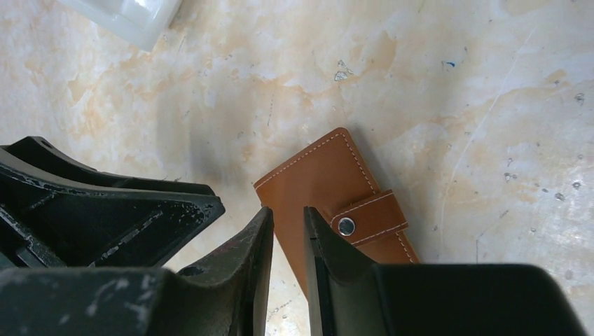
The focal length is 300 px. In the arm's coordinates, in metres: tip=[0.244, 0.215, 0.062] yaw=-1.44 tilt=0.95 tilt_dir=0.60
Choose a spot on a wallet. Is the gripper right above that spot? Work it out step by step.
Wallet: pixel (322, 180)
Spot straight below the gripper: (321, 201)
Gap right in the picture ~ 0.001 m
Gap up in the picture ~ 0.013 m
Picture right, in the arm's axes = (cos(yaw), sin(yaw)) = (cos(-1.44), sin(-1.44)) = (0.130, -0.991)
Picture up, in the arm's axes = (-sin(yaw), cos(yaw)) = (0.991, 0.130)
Move = gap right * picture right + gap up * picture up = 0.001 * (0.130, -0.991) + 0.013 * (0.991, 0.130) = (0.013, 0.001) m
Goal = tip + move = (0.244, 0.215) + (0.013, 0.001) = (0.257, 0.216) m
Distance to move = sqrt(0.013**2 + 0.001**2) = 0.013 m
Lined up (within 0.02 m)? 0.013 < 0.02, so yes
